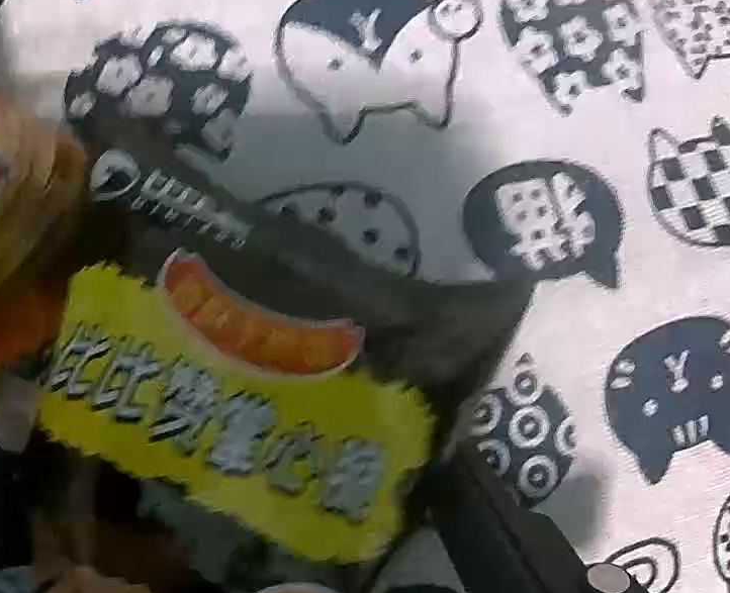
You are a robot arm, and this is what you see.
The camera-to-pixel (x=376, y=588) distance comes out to 98mm.
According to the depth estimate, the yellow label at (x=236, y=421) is 89mm from the camera.
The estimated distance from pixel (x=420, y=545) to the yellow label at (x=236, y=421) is 60mm.
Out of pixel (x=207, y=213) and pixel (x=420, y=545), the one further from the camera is pixel (x=420, y=545).
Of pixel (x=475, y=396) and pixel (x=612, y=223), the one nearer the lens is pixel (x=475, y=396).
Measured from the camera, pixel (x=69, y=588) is 81mm away.
